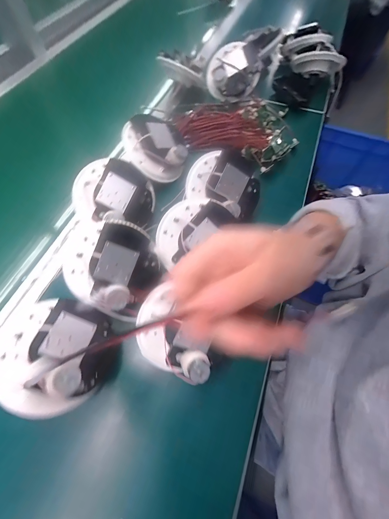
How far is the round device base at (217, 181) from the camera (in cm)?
37.0
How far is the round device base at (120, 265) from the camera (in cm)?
30.5
